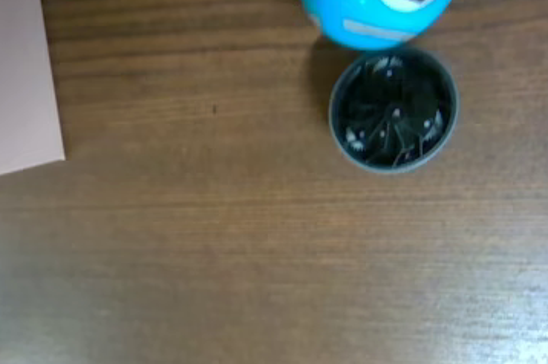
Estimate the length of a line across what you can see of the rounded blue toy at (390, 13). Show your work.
True size: about 4.8 cm
Endpoints: (308, 13), (440, 13)
Size in pixels = 440 - 308 = 132 px
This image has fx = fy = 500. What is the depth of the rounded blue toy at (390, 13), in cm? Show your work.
Depth = focal length * true size / size in pixels = 500 * 4.8 / 132 = 18.2 cm
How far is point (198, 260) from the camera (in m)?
0.276
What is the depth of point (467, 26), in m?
0.214
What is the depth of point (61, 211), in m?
0.285
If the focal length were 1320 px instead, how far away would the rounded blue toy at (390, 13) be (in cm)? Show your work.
Depth = focal length * true size / size in pixels = 1320 * 4.8 / 132 = 48.0 cm
